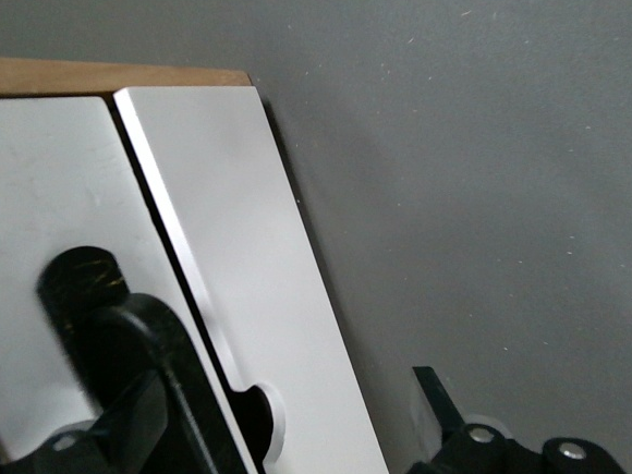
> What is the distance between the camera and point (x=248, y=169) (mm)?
roughly 232 millimetres
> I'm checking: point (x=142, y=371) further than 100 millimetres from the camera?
yes
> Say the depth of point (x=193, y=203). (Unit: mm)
roughly 188 millimetres
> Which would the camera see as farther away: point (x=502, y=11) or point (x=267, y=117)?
point (x=267, y=117)
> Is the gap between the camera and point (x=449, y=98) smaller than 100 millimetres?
no
